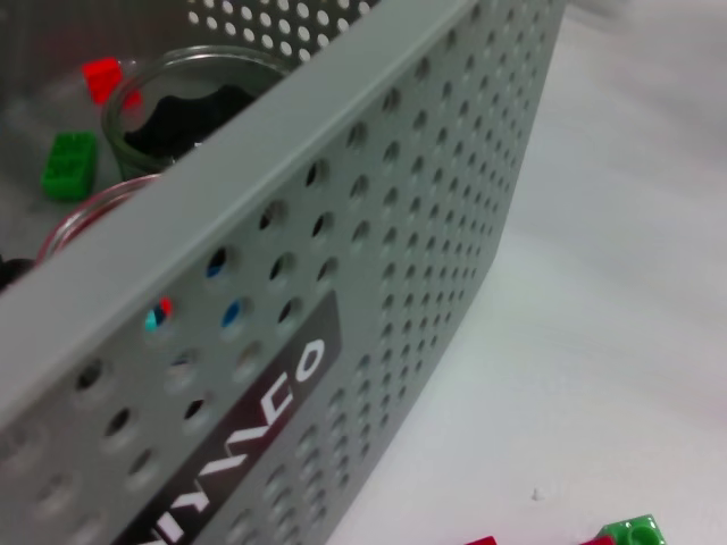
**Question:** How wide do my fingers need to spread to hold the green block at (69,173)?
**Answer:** 1.9cm.

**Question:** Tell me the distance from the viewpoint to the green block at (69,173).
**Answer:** 28.9cm.

